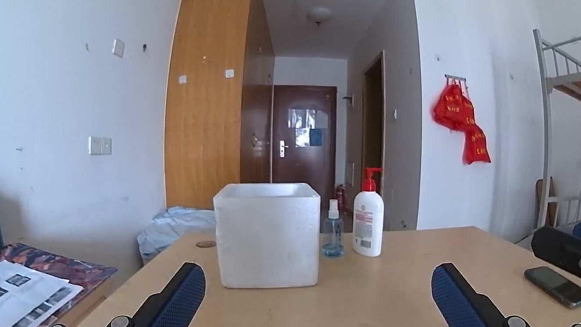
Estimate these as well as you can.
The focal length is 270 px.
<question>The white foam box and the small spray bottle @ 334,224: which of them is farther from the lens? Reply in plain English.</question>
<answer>The small spray bottle, by depth.</answer>
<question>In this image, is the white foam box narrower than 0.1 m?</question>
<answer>No.</answer>
